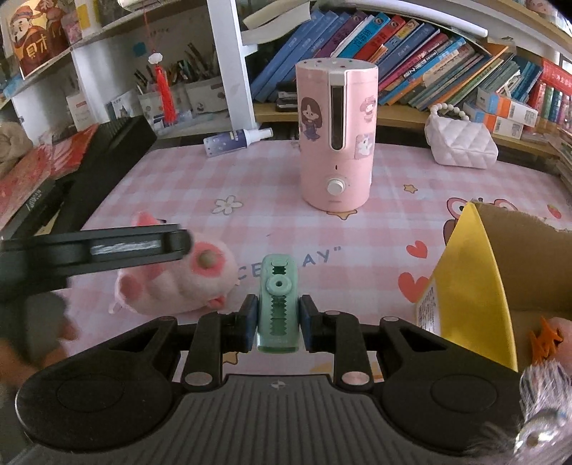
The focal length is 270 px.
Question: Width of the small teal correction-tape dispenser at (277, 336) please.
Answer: 0.019m

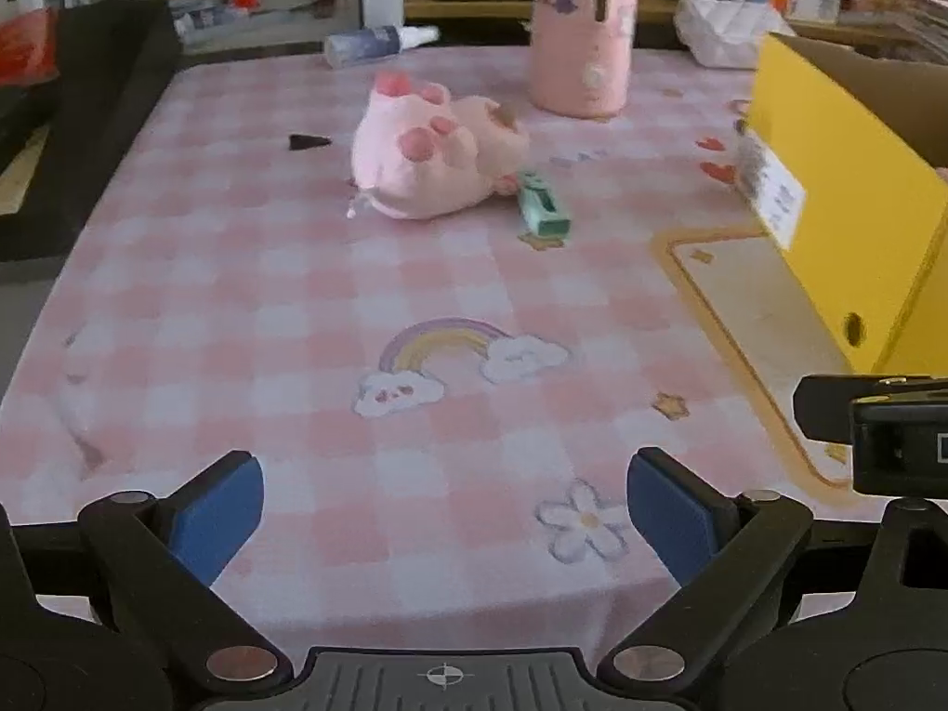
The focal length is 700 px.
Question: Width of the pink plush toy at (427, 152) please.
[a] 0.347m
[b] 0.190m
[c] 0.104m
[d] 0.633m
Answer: c

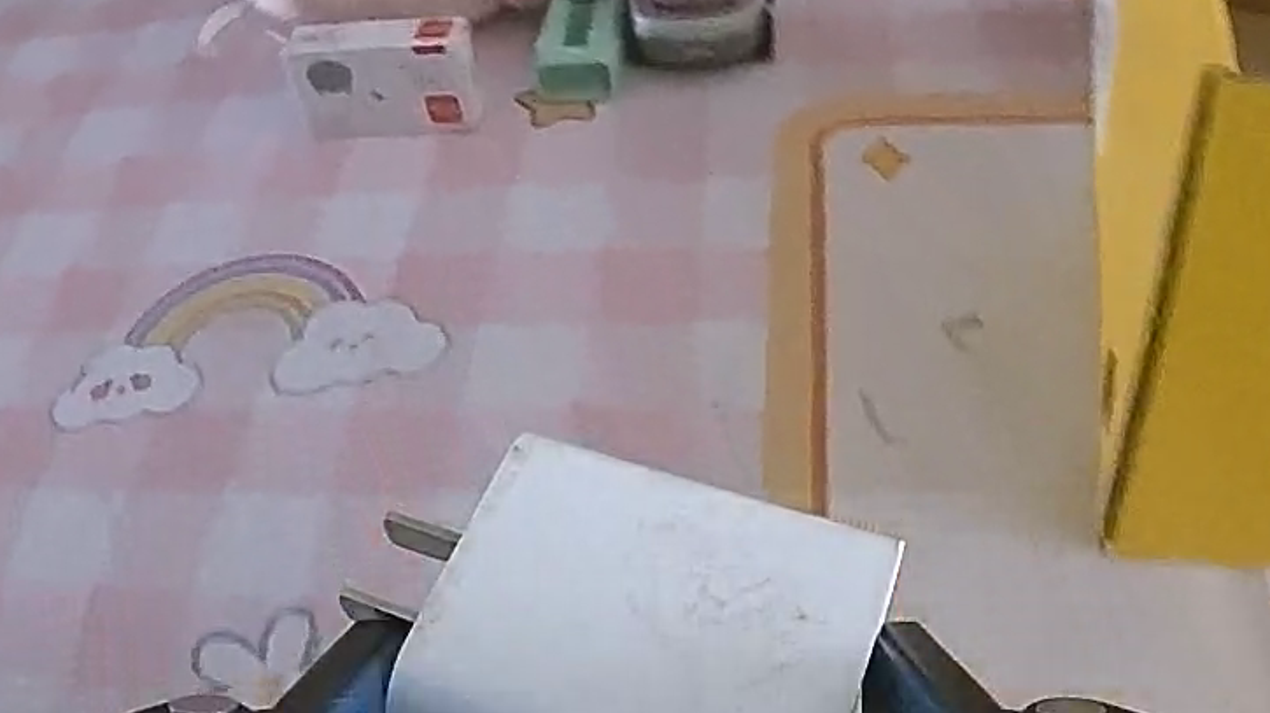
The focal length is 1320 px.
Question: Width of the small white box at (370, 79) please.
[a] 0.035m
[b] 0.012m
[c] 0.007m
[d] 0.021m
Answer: a

